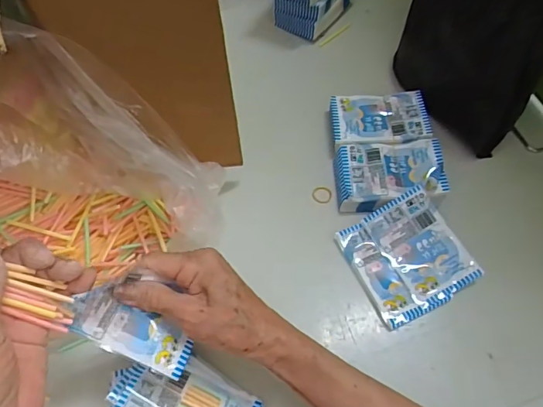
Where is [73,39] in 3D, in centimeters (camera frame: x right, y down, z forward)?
(-14.3, -11.8, 31.9)

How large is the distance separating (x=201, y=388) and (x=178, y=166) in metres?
0.185

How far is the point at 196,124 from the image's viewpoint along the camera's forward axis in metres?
0.387

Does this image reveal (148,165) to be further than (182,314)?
Yes

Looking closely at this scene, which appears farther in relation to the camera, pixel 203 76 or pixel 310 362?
pixel 203 76

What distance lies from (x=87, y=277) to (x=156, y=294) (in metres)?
0.048

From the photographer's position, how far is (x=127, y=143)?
0.353m

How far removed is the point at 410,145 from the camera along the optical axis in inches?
18.81

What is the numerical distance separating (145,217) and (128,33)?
0.621ft

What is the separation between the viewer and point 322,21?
58.0 centimetres

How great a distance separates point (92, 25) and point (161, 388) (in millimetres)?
279

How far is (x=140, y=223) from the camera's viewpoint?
0.446m

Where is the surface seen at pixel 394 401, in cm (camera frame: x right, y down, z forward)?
(8.6, 13.8, 30.8)

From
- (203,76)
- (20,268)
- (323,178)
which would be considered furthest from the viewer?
(323,178)

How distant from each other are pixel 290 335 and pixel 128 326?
4.63 inches

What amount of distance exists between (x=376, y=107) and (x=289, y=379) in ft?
1.060

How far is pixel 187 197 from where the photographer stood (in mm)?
388

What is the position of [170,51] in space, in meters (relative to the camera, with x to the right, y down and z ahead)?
(-0.077, -0.115, 0.335)

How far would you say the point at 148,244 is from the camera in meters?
0.436

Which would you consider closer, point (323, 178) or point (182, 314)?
point (182, 314)

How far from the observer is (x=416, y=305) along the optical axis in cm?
41.4

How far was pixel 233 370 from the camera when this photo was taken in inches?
15.12

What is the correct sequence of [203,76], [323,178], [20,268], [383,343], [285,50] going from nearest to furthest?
[20,268] → [203,76] → [383,343] → [323,178] → [285,50]
